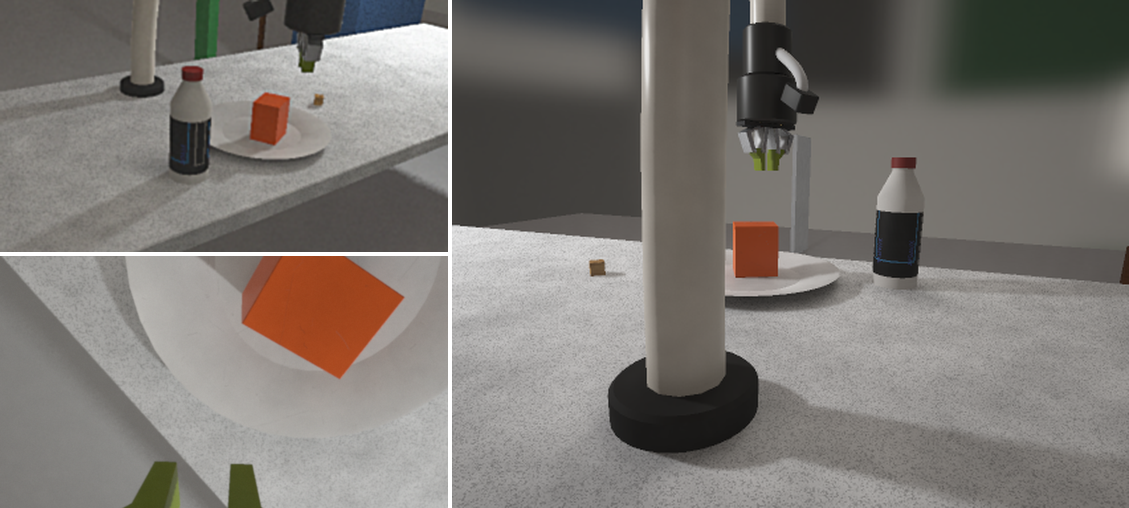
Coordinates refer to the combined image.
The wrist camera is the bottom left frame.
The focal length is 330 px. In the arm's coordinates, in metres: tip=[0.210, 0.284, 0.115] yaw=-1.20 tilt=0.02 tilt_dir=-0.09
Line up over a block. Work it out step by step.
Block: pixel (315, 300)
Spot straight below the gripper: (224, 343)
Error right in the picture ≈ 0.043 m
Error up in the picture ≈ 0.043 m
Picture right, in the arm's axes = (cos(yaw), sin(yaw)) = (cos(-1.20), sin(-1.20)) = (0.362, -0.932)
Picture up, in the arm's axes = (-sin(yaw), cos(yaw)) = (0.932, 0.362)
Move = error right · picture right + error up · picture up = 0.043 · (0.362, -0.932) + 0.043 · (0.932, 0.362) = (0.056, -0.025) m
New position = tip + move = (0.210, 0.284) + (0.056, -0.025) = (0.266, 0.259) m
Length of the move = √(0.056² + (-0.025)²) = 0.061 m
Already lined up (within 0.02 m)? 0.061 ≥ 0.02, so no
